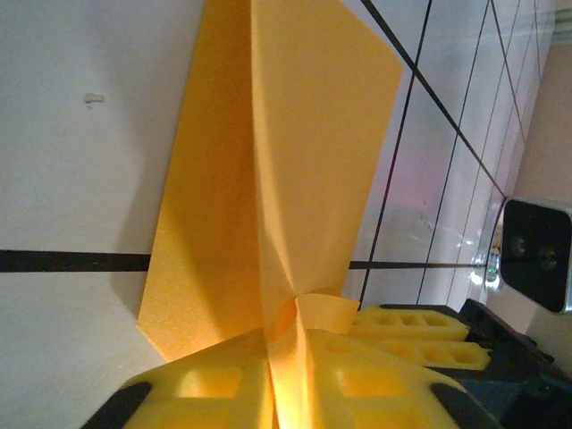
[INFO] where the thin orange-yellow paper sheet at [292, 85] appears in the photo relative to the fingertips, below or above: above
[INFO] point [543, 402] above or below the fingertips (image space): below
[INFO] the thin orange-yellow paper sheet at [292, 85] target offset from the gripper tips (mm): right by 1, up by 60, forward by 46
